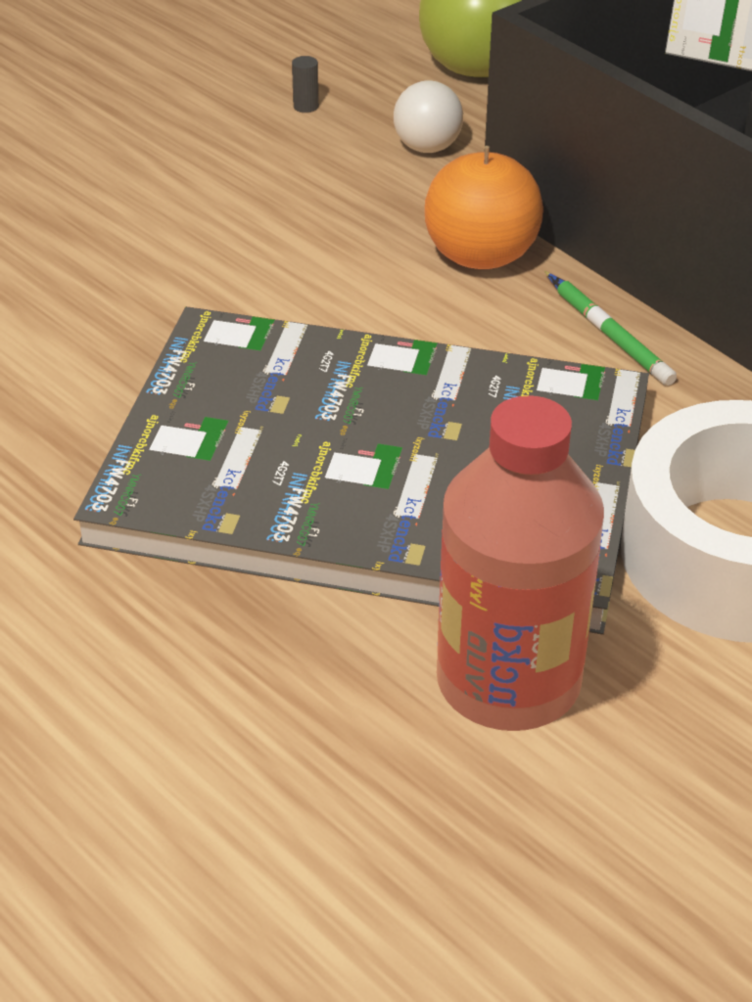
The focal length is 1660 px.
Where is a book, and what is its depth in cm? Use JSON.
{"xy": [335, 451], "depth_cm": 79.5}
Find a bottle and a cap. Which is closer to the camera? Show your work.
Bottle: at (518, 572), depth: about 62.8 cm
Cap: at (305, 84), depth: about 104.4 cm
Comparison: 62.8 < 104.4
Closer to the camera: bottle
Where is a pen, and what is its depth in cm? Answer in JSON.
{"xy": [614, 331], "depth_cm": 88.0}
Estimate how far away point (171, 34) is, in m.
1.133
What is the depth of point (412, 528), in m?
0.756
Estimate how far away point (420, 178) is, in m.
1.002
